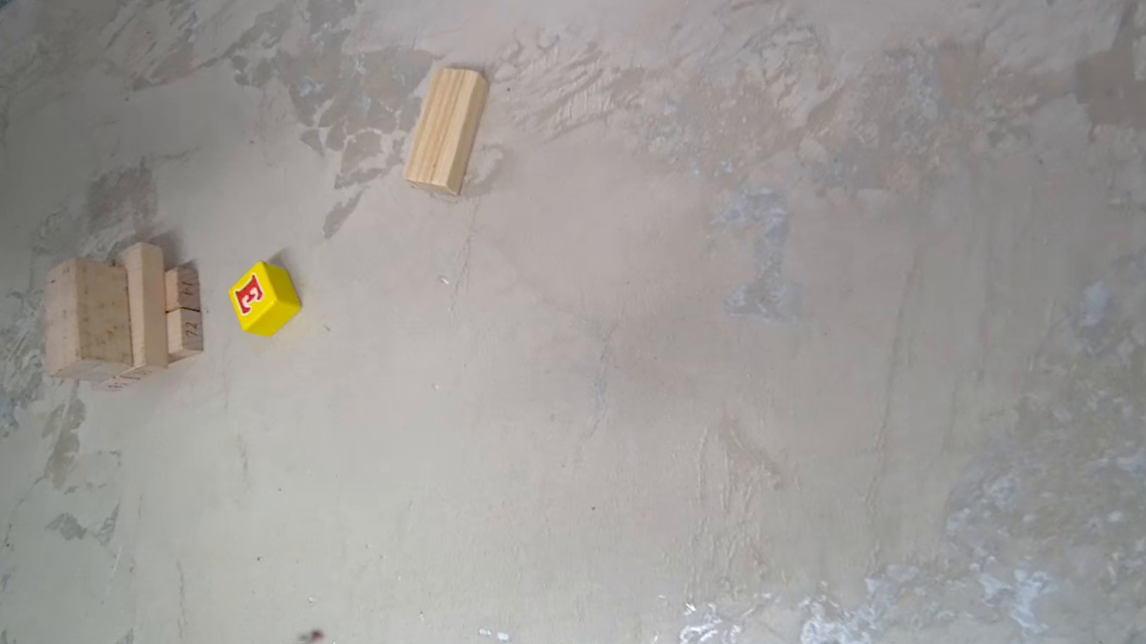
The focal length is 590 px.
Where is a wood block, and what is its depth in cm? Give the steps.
Location: (436, 165)
Endpoints: (430, 187), (462, 70)
Apparent size = sqrt((462 - 430)**2 + (187 - 70)**2) = 121 px
Real size ~ 6.1 cm
Depth = focal length * real size / apparent size = 590 * 6.1 / 121 = 29.7 cm
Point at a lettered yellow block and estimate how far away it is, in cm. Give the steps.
Location: (262, 296)
Endpoints: (243, 277), (285, 323)
Apparent size = sqrt((285 - 243)**2 + (323 - 277)**2) = 62 px
Real size ~ 3.4 cm
Depth = focal length * real size / apparent size = 590 * 3.4 / 62 = 32.4 cm
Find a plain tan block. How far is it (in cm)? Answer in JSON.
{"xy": [186, 318], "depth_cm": 36.8}
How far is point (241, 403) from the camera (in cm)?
35.7
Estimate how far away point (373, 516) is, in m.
0.311
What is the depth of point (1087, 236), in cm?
21.8
